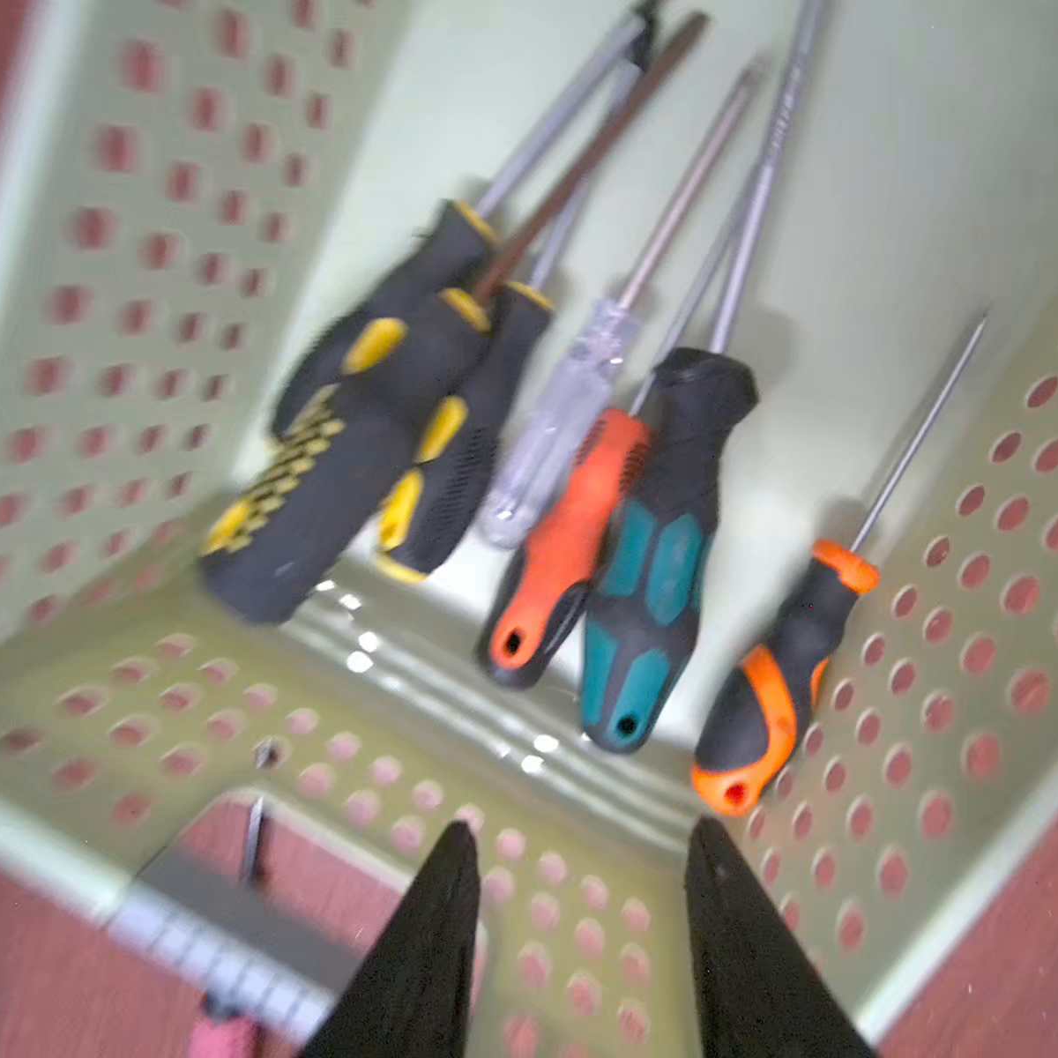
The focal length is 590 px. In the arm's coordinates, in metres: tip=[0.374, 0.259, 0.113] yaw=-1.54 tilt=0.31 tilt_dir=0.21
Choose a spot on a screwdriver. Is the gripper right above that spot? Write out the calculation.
Screwdriver: at (643, 607)
Where the gripper would land: (612, 678)
Error right in the picture: about 0.008 m
Error up in the picture: about 0.019 m
Picture right, in the arm's axes = (cos(yaw), sin(yaw)) = (cos(-1.54), sin(-1.54)) = (0.031, -1.000)
Picture up, in the arm's axes = (-sin(yaw), cos(yaw)) = (1.000, 0.031)
Move = error right * picture right + error up * picture up = 0.008 * (0.031, -1.000) + 0.019 * (1.000, 0.031) = (0.019, -0.007) m
Goal = tip + move = (0.374, 0.259) + (0.019, -0.007) = (0.393, 0.252) m
Distance to move = sqrt(0.019^2 + (-0.007)^2) = 0.02025 m
Lined up (within 0.02 m)? 0.02025 >= 0.02, so no
